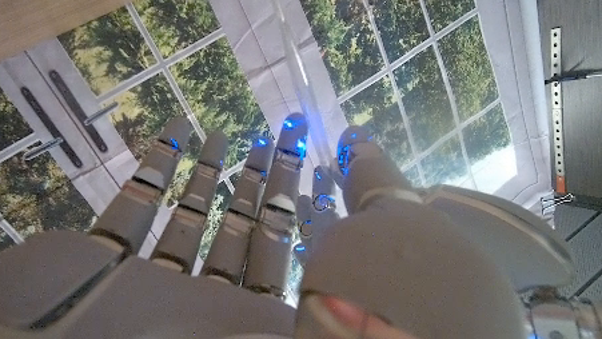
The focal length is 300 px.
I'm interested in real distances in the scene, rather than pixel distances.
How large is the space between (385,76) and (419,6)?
5.88 inches

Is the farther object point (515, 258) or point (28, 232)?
point (28, 232)

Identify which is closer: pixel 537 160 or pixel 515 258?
pixel 515 258

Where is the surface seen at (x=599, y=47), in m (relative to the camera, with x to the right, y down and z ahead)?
(1.295, -0.479, 1.555)

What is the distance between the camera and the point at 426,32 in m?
0.686

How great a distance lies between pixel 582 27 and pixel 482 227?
6.341ft

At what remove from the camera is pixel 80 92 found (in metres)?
0.429

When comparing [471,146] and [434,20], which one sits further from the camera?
[471,146]

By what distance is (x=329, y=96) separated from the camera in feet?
1.987

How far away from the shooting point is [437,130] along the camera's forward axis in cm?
72.2

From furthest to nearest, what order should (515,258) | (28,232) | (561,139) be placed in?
(561,139) → (28,232) → (515,258)

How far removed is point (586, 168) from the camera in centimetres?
177.7

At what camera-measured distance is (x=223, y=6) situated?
1.669 ft

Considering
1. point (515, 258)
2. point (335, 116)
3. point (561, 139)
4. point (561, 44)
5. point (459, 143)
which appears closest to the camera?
point (515, 258)

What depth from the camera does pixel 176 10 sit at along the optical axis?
1.571 ft

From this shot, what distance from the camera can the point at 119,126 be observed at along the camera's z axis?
45.6 cm

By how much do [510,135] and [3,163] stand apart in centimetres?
103.5

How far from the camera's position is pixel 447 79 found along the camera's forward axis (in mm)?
718

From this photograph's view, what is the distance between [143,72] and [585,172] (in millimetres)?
2193

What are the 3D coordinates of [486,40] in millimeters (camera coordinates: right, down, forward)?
(400, -255, 747)

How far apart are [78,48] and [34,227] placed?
0.864 ft

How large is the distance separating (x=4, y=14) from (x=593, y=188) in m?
2.401

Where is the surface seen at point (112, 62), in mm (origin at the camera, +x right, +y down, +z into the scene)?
(-289, -151, 444)
